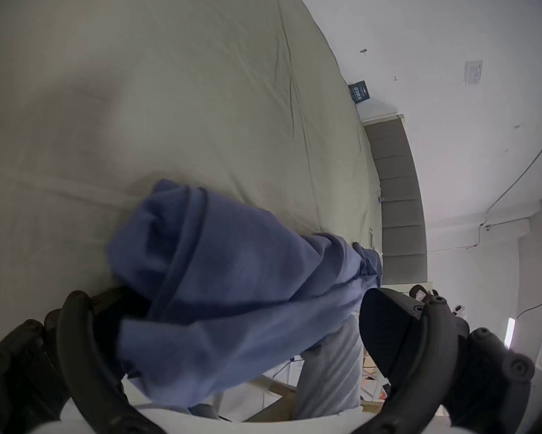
I'd like the distance from the camera to pixel x=186, y=46.
[a] 88 millimetres [b] 49 millimetres
a
Find the depth of pixel x=376, y=62.
[a] 411 millimetres [b] 830 millimetres
b
Which is at less depth: pixel x=231, y=80 or pixel x=161, y=175?
[a] pixel x=161, y=175 [b] pixel x=231, y=80
a
How far from the camera would you say pixel x=322, y=80 is?
[a] 2024 millimetres [b] 374 millimetres [c] 1152 millimetres [d] 656 millimetres
b
From this vantage point, how far off is pixel x=234, y=65?
[a] 229 millimetres [b] 70 millimetres [c] 414 millimetres [d] 127 millimetres
d
Depth reading at pixel x=330, y=126?
[a] 748 millimetres [b] 82 millimetres [c] 358 millimetres [d] 171 millimetres
c
Next, the distance between pixel x=330, y=126 and pixel x=231, y=80.
[a] 285 millimetres [b] 165 millimetres
a
